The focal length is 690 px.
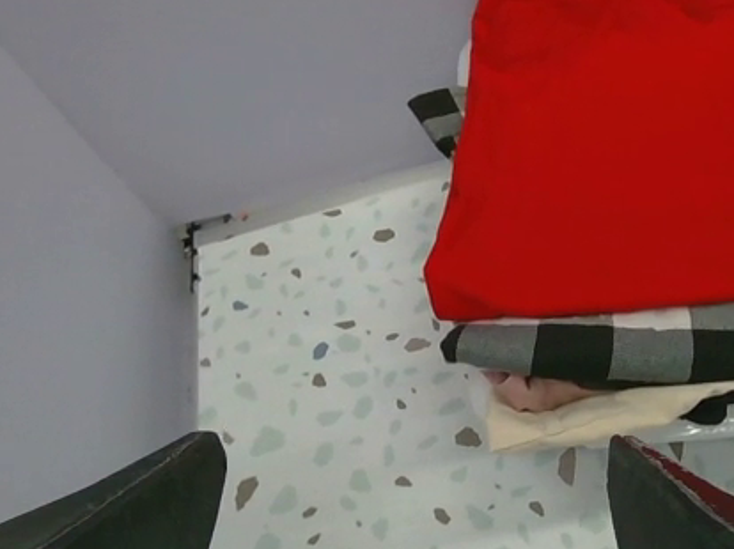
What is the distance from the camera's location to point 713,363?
1.063 ft

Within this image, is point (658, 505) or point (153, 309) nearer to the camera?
point (658, 505)

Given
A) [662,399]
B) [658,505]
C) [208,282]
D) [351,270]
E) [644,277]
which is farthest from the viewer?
[208,282]

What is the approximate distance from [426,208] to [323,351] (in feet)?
0.512

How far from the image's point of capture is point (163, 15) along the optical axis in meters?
0.530

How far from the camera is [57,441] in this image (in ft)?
1.536

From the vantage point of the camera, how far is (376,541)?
1.534ft

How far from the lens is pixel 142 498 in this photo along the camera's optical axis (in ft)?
0.360

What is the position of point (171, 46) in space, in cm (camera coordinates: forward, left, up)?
(55.0, 14.4, 16.8)

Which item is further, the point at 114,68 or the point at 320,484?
the point at 114,68

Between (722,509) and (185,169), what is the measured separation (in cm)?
61.0

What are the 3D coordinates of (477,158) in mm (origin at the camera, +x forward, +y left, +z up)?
(465, -75, 77)

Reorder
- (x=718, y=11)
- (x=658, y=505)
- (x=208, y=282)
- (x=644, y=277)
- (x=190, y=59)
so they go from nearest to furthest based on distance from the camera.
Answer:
1. (x=658, y=505)
2. (x=644, y=277)
3. (x=718, y=11)
4. (x=190, y=59)
5. (x=208, y=282)

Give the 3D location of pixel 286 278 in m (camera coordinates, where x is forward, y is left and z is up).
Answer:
(0.617, 0.069, -0.005)

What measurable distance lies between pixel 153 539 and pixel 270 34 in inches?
19.30

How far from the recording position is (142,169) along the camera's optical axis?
2.119 ft

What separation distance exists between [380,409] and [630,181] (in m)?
0.245

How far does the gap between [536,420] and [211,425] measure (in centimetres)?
29.9

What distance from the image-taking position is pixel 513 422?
355mm

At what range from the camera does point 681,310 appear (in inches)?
13.44

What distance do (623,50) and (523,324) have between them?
25.2 centimetres

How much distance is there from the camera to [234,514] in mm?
512

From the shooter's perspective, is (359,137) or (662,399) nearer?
(662,399)
